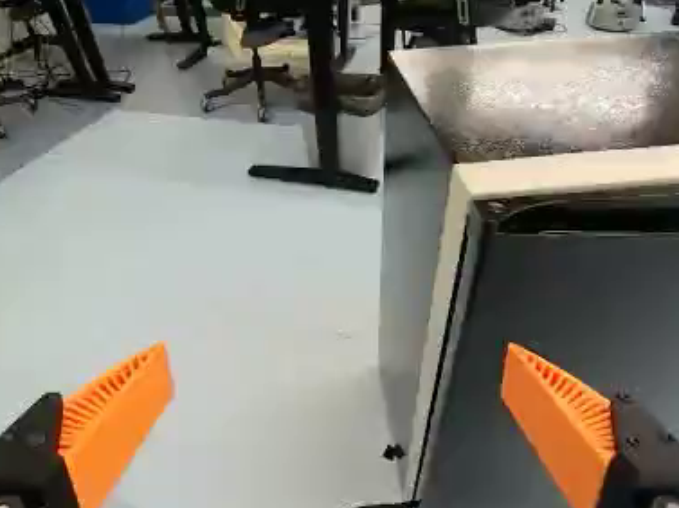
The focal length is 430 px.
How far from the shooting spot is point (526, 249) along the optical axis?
34.9 centimetres

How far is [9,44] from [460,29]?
3.546m

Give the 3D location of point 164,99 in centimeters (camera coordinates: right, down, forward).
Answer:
(-107.0, -94.1, 264.2)

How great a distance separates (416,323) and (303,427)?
55.1 cm

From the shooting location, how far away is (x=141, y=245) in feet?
5.164

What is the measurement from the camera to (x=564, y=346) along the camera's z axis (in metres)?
0.441

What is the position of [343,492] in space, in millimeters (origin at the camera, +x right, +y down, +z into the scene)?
(8, 510, 909)

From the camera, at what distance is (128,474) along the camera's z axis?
3.139ft

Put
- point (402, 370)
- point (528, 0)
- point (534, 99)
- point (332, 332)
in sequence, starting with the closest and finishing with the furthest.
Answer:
point (534, 99) < point (402, 370) < point (332, 332) < point (528, 0)

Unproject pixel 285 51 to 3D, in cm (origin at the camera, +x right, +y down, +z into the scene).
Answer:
(-33.2, -124.6, 266.2)

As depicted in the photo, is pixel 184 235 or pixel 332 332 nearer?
pixel 332 332

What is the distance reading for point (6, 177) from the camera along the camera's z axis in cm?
201.8

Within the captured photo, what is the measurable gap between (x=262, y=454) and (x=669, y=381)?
2.622 ft

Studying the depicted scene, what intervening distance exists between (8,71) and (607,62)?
4110 millimetres

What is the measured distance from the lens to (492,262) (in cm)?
35.6

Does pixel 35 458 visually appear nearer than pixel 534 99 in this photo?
Yes

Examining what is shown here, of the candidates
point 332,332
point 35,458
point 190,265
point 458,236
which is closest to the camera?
point 35,458

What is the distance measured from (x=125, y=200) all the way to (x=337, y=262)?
98.9 centimetres

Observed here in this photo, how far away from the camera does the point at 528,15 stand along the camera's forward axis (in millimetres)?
3395

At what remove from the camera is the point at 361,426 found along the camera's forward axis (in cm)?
101.6

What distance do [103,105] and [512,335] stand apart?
2902mm

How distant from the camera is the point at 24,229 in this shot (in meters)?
1.690
